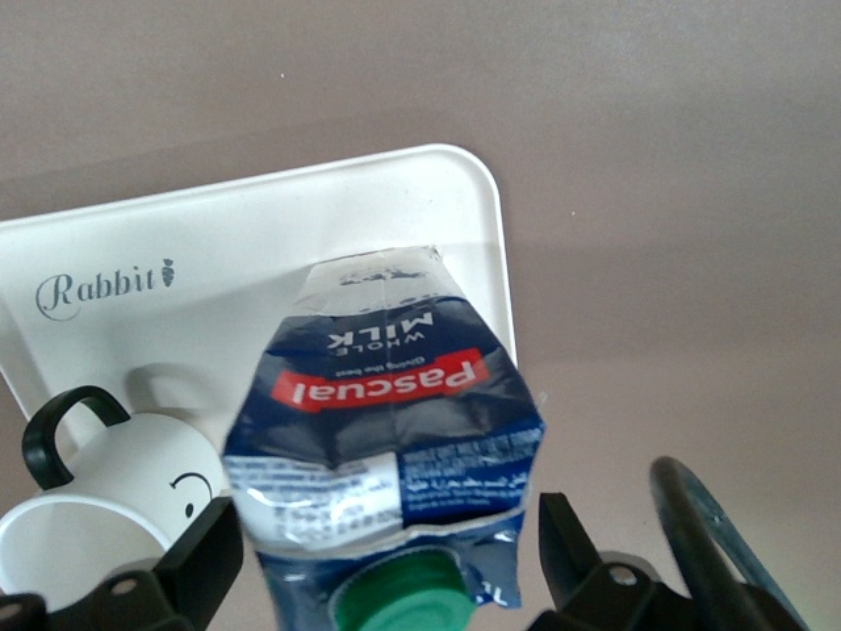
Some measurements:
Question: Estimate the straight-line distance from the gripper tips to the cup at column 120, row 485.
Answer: 16.3 cm from the fingertips.

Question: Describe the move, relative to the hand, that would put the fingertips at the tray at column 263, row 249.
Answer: Move the gripper 7.7 cm to the left, 8.3 cm up and 12.9 cm forward.

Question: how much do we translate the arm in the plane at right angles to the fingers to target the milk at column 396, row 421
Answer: Go 0.4 cm to the right and 3.8 cm up.

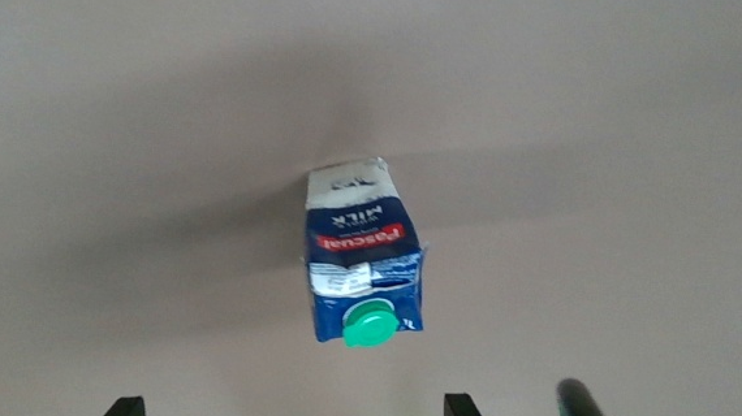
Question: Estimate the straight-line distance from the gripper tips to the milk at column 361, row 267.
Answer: 15.8 cm from the fingertips.

